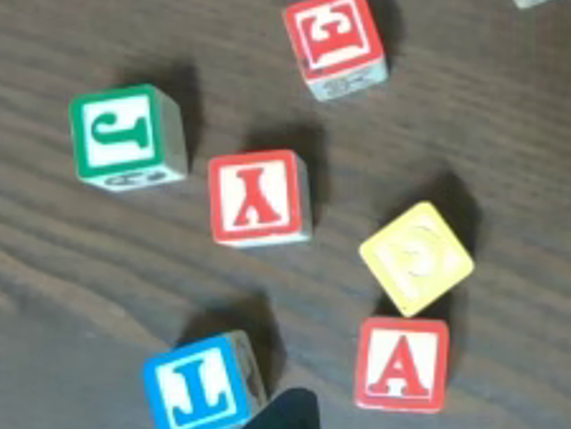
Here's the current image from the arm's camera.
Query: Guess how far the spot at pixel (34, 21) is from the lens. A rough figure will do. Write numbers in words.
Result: thirty-five centimetres
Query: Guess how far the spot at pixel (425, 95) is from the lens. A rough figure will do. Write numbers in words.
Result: thirty-two centimetres
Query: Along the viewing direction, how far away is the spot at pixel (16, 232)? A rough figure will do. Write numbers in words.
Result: thirty-five centimetres
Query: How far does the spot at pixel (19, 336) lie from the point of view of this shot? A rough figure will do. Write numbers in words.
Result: thirty-four centimetres
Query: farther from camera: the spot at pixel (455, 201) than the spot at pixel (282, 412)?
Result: yes
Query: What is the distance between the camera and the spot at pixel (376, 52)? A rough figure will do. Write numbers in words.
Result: thirty centimetres
